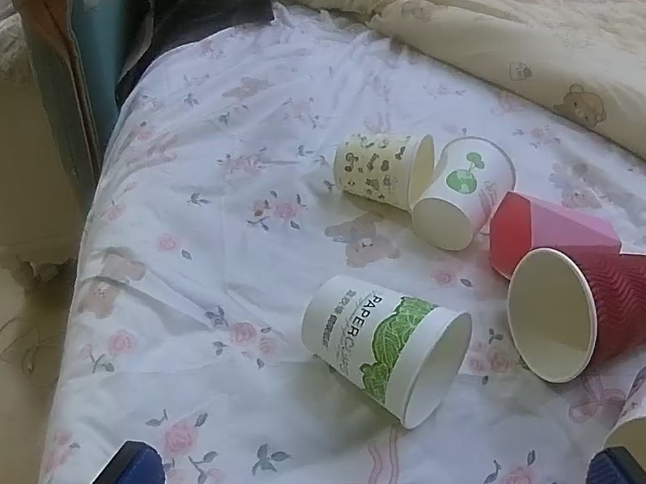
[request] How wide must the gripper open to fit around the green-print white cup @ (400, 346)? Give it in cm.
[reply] approx. 5.9 centimetres
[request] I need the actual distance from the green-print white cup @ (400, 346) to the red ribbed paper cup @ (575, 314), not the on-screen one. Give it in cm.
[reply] approx. 11.7 centimetres
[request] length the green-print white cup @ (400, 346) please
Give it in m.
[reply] approx. 0.096 metres
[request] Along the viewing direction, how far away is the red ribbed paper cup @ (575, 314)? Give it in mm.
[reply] approx. 290 millimetres
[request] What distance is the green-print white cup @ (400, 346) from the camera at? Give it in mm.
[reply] approx. 254 millimetres
